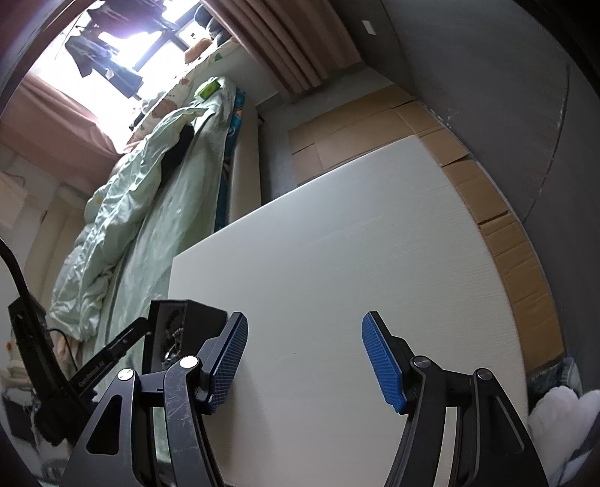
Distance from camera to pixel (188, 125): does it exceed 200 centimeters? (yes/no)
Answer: No.
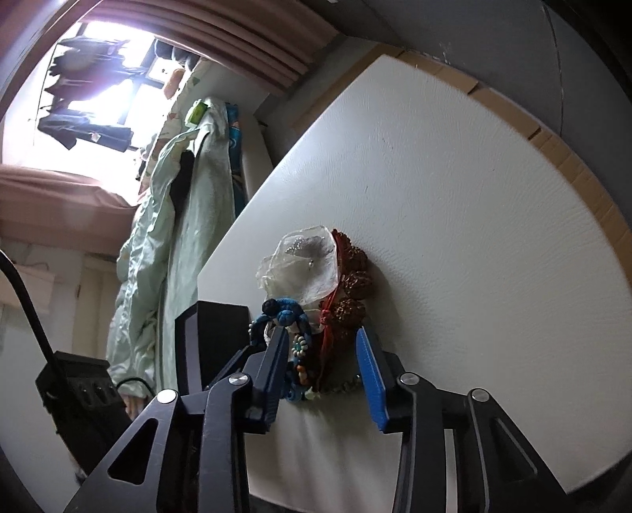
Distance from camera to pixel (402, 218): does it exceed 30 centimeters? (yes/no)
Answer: No.
